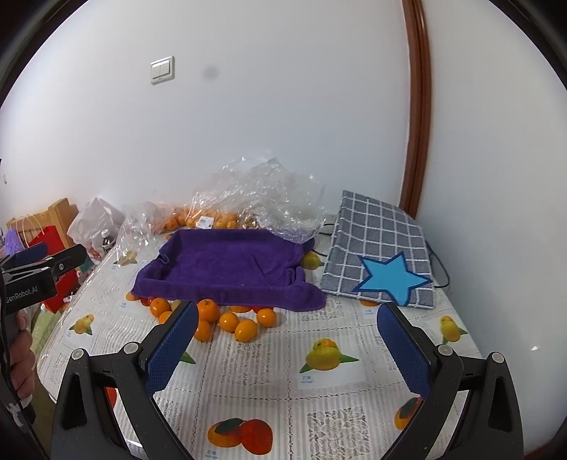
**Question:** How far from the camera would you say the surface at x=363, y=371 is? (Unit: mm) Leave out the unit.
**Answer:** 267

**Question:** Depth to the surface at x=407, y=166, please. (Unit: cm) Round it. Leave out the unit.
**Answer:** 62

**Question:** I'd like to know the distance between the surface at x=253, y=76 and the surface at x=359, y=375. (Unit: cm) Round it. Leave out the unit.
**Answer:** 74

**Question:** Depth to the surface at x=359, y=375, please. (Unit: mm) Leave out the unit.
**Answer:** 261

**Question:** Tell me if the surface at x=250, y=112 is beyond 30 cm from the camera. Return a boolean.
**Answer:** True

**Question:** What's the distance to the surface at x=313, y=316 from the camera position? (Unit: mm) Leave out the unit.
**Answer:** 365

